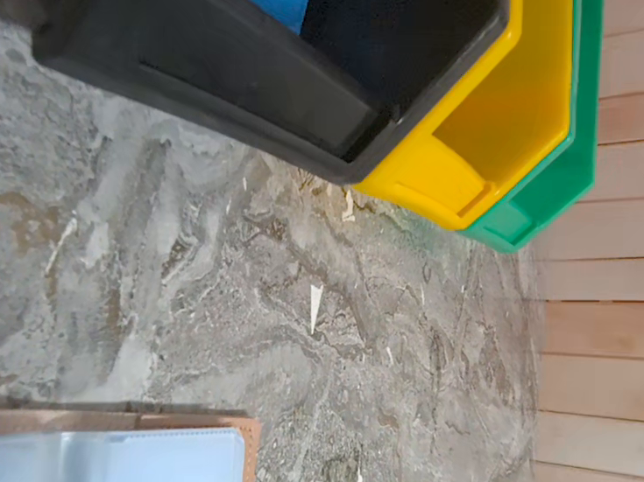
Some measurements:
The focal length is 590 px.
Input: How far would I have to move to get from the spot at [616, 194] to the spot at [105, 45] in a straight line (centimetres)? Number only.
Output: 75.5
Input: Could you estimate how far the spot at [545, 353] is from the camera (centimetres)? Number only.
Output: 76.7
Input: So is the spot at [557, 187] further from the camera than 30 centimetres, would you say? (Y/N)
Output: Y
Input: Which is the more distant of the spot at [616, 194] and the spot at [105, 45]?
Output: spot at [616, 194]
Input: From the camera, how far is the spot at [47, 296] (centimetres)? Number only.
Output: 13.8
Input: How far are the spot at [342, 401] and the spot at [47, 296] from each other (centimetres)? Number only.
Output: 15.7
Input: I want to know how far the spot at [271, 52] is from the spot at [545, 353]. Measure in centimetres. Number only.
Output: 71.5
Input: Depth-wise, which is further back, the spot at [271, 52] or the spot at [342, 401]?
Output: spot at [342, 401]
